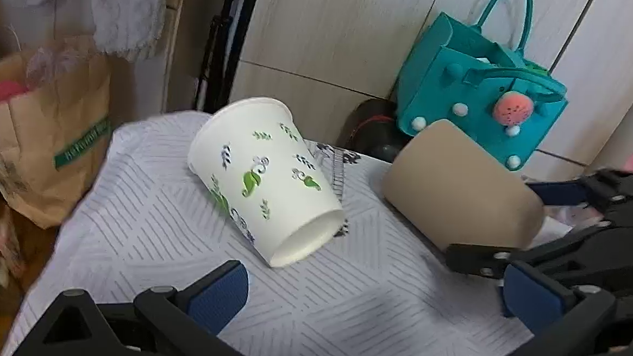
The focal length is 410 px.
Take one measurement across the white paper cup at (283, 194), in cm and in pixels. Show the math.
True span ~ 10.0 cm
Endpoints: (217, 111), (323, 245)
Span in pixels = sqrt((323 - 217)**2 + (245 - 111)**2) = 171 px
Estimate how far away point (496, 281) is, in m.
0.29
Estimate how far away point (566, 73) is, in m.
0.92
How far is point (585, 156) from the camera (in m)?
1.12
